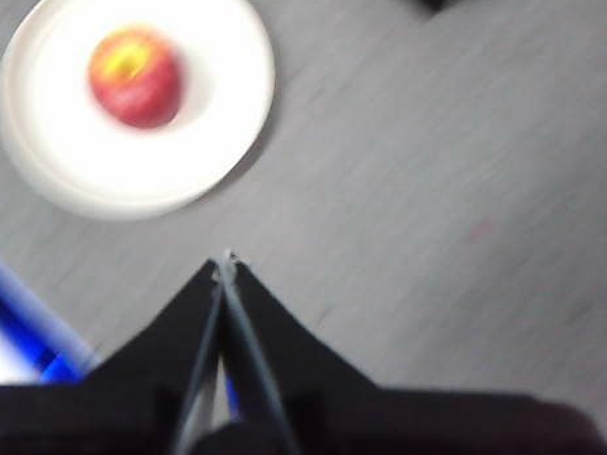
Prompt: Of the cream round plate at (x=96, y=166) and the apple, which is physically wider?
[1] the apple [2] the cream round plate
Response: [2] the cream round plate

Prompt: The apple is the goal: which vertical direction on screen gets the cream round plate at (x=96, y=166) there?
[1] up [2] down
Response: [1] up

